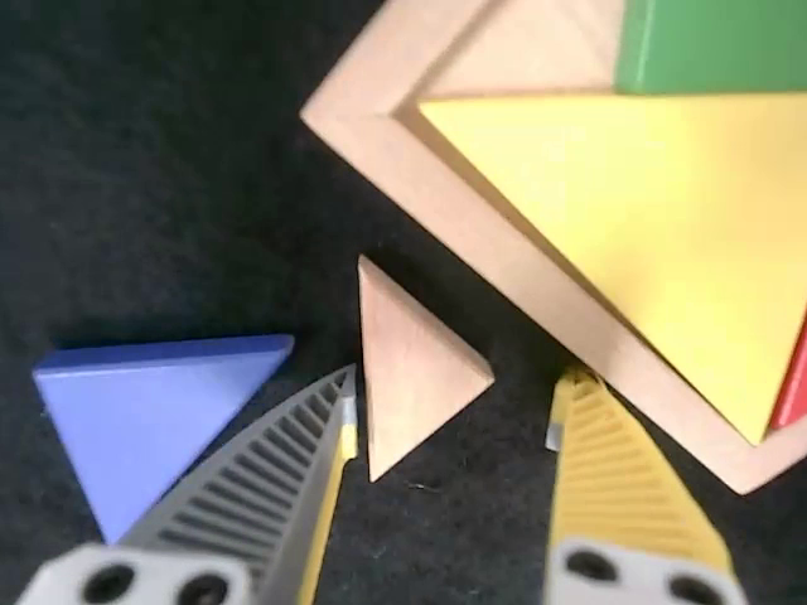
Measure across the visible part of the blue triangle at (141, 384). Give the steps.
Real size ≈ 2.7 cm
Edge pixels: (101, 346), (206, 446)
Apparent size = √((206 - 101)² + (446 - 346)²) = 145 px
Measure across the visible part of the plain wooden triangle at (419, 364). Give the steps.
Real size ≈ 2.4 cm
Edge pixels: (363, 368), (487, 361)
Apparent size = √((487 - 363)² + (368 - 361)²) = 124 px
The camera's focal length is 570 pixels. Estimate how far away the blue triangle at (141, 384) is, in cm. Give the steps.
Distance from the camera = focal length · real size / apparent size = 570 · 2.7 / 145 = 10.6 cm
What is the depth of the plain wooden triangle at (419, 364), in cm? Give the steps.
Distance from the camera = focal length · real size / apparent size = 570 · 2.4 / 124 = 11.0 cm
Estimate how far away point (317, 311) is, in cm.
10.6
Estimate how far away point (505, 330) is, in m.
0.108
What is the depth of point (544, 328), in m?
0.108
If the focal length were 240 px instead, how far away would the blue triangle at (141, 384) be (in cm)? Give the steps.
Distance from the camera = focal length · real size / apparent size = 240 · 2.7 / 145 = 4.5 cm
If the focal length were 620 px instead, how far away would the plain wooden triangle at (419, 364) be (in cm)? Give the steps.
Distance from the camera = focal length · real size / apparent size = 620 · 2.4 / 124 = 12.0 cm
